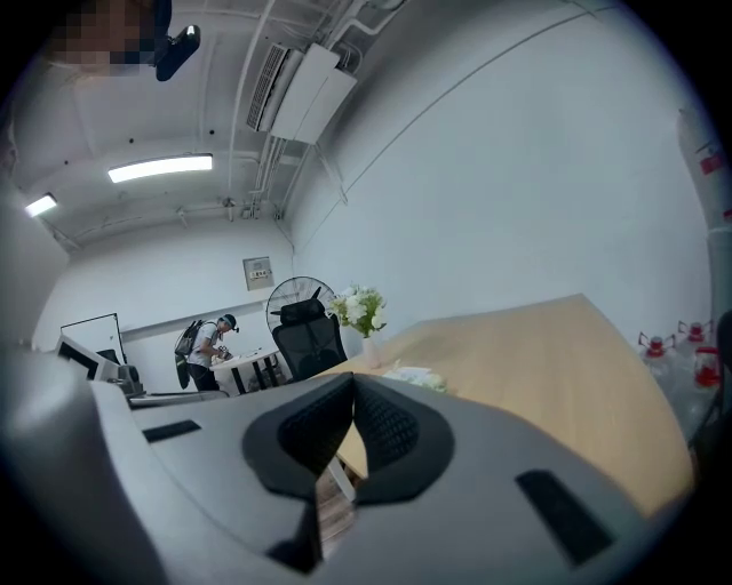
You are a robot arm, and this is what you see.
The distance from the camera to the spot at pixel column 303, row 224 exceeds that to the spot at pixel column 373, row 266 by 0.96 metres.
The picture puts the spot at pixel column 246, row 342 at a depth of 2.41 metres.
For the spot at pixel column 364, row 213 versus the pack at column 413, row 376, closer to the camera is the pack at column 413, row 376.
